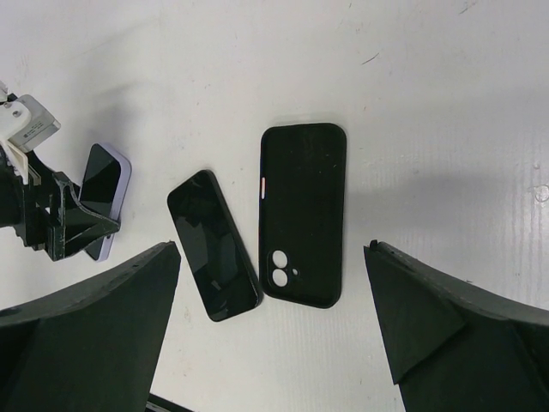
how far do I still have to push forward to be even with the phone case @ x=302, y=186
[cm] No need to be exact.
Roughly 11 cm ahead of the tips.
In this picture, the black phone @ x=220, y=263 is left of the gripper or right?
left
Along the gripper's pointing direction, would the black phone @ x=220, y=263 lie beyond a 4 cm advance? Reply YES or NO.
YES
Tell me the sideways distance I'd have to cover to line up with the phone case @ x=302, y=186. [cm] No need to be exact.
Estimate: 2 cm to the right.
